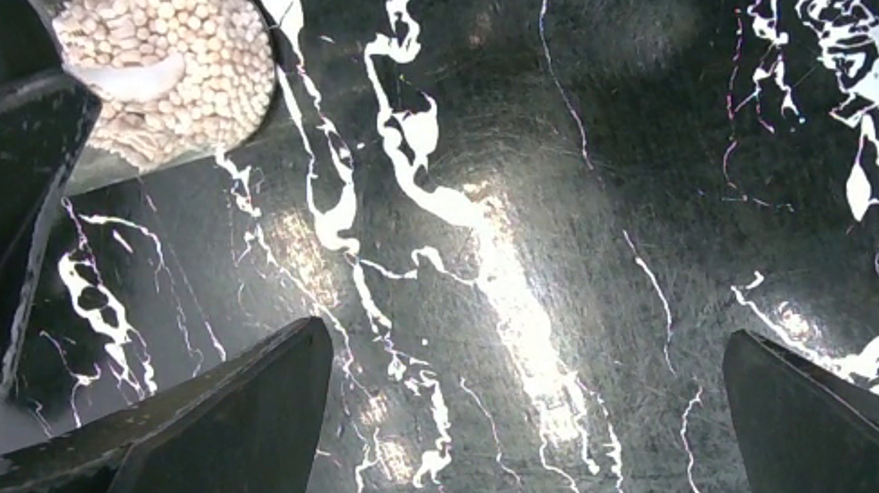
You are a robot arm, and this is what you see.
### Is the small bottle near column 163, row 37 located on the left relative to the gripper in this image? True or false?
True.

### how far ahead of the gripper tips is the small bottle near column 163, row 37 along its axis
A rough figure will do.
Approximately 9 cm.

